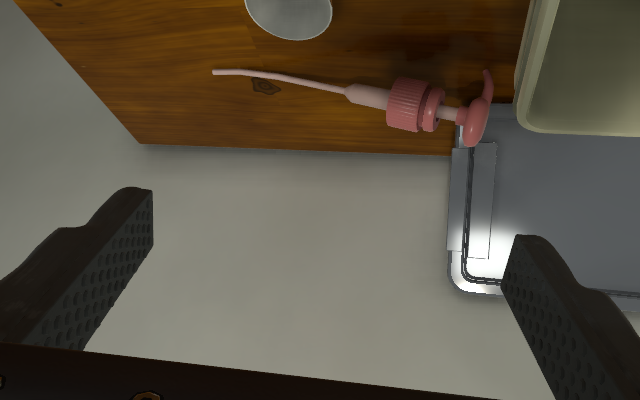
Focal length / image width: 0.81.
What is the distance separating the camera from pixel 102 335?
0.489 metres

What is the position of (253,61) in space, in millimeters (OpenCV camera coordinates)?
(-54, -112, 423)

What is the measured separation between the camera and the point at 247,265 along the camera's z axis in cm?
49.3

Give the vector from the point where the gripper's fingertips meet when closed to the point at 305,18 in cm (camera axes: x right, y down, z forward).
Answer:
(-1.2, -12.1, 14.8)

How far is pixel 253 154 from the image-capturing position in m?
0.554

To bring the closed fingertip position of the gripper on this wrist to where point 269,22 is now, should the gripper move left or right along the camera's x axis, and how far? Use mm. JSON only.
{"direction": "left", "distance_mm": 34}

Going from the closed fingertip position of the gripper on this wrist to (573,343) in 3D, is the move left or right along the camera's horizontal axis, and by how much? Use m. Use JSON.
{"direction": "right", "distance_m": 0.054}

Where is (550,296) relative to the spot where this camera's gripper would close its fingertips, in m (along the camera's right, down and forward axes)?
(0.055, 0.012, -0.031)

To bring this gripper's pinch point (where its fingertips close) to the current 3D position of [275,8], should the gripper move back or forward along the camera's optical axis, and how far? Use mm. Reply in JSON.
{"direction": "forward", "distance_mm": 147}

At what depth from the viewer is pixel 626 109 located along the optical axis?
0.271 meters

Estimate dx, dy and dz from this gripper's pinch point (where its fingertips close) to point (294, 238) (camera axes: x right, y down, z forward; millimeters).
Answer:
(-28, 24, 334)

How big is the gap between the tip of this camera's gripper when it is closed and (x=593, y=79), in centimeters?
20.2

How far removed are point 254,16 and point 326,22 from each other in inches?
1.67

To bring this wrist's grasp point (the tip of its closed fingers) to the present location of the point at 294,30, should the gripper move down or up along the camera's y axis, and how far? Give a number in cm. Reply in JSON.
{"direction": "up", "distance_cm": 11.4}

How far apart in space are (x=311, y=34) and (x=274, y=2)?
2.9 cm

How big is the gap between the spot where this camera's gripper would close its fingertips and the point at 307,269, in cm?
32.0

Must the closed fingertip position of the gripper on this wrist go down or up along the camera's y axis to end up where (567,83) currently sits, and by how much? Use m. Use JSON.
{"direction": "up", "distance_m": 0.076}

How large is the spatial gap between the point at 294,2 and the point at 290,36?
2.0 cm

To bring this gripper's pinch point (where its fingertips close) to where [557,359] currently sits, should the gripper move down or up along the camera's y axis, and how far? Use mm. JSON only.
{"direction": "down", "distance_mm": 26}

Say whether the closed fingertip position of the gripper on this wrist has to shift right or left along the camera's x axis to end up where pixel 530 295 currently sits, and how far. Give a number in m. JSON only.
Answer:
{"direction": "right", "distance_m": 0.054}
